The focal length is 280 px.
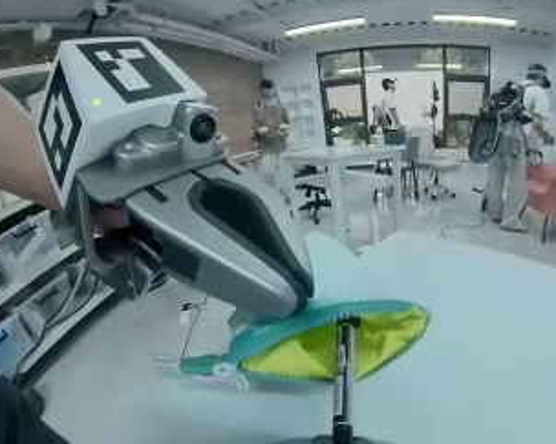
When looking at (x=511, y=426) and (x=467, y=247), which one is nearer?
(x=511, y=426)

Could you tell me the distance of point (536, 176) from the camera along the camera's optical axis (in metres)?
1.872

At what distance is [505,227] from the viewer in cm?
206.1

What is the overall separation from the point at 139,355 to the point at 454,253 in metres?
1.898

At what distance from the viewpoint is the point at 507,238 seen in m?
1.874

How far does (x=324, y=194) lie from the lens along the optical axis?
3381 mm

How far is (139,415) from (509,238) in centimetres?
264.1

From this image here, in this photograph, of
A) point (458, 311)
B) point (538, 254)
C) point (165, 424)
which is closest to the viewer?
point (165, 424)

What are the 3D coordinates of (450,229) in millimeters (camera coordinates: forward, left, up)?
(2222, -1527, 8)

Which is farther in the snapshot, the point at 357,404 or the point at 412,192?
the point at 412,192

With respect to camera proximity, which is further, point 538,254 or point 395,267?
point 538,254

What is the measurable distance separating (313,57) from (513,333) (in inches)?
232.35

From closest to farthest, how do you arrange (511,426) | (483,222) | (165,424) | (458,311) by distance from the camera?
(511,426) < (165,424) < (458,311) < (483,222)

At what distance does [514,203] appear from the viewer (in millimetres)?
1994

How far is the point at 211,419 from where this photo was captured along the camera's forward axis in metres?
0.193

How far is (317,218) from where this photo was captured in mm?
3206

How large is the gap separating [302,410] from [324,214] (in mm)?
3188

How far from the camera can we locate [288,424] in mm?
172

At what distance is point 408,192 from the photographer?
3.495 metres

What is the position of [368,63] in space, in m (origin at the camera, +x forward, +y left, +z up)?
(4.773, -1.452, 2.915)

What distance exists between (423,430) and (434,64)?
18.603ft

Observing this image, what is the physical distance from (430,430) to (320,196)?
3.312 m

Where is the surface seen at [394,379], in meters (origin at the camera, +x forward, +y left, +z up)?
(0.188, -0.093, -0.126)
